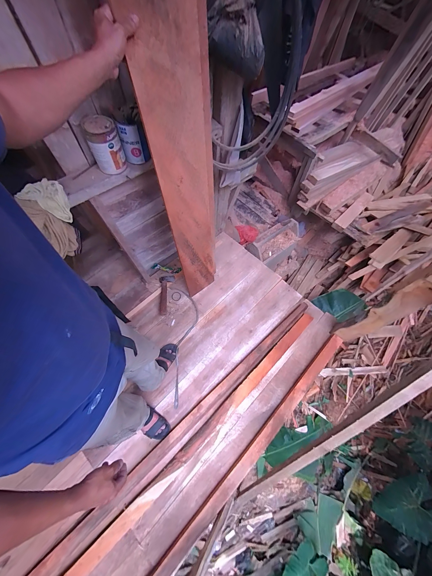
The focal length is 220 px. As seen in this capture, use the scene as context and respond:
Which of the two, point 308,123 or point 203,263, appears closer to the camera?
point 203,263

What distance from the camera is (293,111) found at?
1.718m

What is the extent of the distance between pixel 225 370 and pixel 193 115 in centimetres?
115.8

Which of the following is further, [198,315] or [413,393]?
[198,315]

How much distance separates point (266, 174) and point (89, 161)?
211.0 centimetres

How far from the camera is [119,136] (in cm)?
72.6

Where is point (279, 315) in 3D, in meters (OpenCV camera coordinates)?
(0.405, 0.175, 1.414)

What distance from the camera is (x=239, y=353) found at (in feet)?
4.253

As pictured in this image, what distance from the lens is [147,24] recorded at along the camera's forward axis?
1.539 ft

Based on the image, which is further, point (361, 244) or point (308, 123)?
point (361, 244)

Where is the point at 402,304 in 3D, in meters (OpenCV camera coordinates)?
(0.778, 0.069, 0.918)

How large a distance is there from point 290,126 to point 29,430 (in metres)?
2.298

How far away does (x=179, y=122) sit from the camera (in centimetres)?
64.0

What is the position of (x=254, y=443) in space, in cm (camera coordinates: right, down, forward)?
(18.9, 76.1, 107.6)

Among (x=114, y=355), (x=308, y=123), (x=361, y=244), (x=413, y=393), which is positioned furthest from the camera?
(x=361, y=244)

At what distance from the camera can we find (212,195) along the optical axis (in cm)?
97.2

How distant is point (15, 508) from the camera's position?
0.334 metres

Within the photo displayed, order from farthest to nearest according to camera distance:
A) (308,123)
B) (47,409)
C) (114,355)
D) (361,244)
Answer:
(361,244) > (308,123) > (114,355) > (47,409)

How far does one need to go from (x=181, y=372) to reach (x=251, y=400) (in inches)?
16.38

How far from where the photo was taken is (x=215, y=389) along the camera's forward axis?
120.7cm

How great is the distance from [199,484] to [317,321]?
3.587ft

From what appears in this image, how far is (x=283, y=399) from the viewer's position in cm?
118.6

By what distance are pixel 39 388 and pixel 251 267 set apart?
4.607 feet
